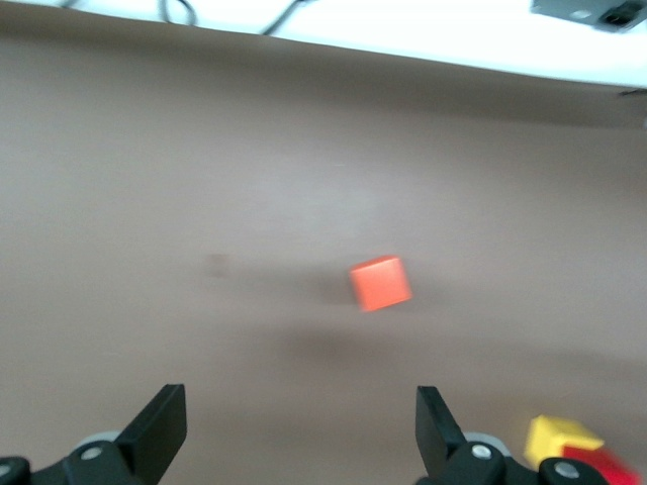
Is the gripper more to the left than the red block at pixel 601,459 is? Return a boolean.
true
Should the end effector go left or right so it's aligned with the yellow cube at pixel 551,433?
Right.
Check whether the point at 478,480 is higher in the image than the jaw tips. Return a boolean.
False.
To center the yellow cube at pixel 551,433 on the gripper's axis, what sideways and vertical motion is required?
Move 263 millimetres right and 172 millimetres down.
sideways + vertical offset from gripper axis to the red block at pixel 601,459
It's 307 millimetres right and 190 millimetres down.
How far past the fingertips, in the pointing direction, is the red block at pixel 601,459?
242 millimetres more.
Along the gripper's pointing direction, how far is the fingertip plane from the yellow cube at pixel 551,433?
Still 260 millimetres.
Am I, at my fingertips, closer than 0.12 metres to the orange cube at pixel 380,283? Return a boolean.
false
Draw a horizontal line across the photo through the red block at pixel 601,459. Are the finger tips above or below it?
The finger tips appear above the red block at pixel 601,459 in the photo.
